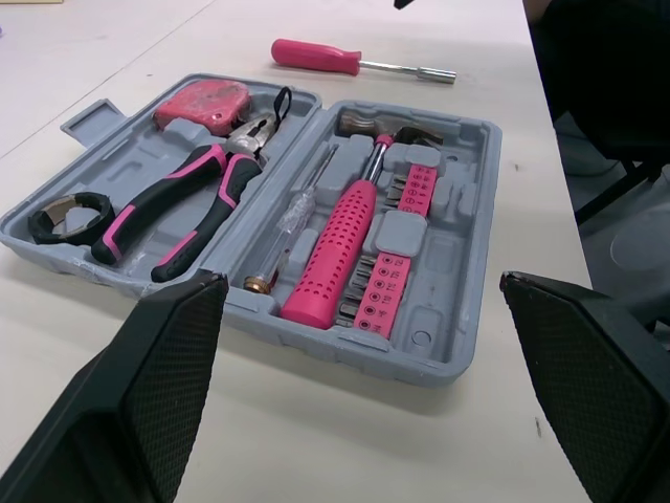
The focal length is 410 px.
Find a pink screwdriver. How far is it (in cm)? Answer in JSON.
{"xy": [289, 52], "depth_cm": 38.5}
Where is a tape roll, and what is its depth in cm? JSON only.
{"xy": [45, 219], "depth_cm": 22.4}
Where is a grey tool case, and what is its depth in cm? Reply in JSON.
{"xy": [429, 350], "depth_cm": 17.3}
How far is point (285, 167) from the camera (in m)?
0.247
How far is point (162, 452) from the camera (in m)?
0.067
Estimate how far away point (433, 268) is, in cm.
20.3
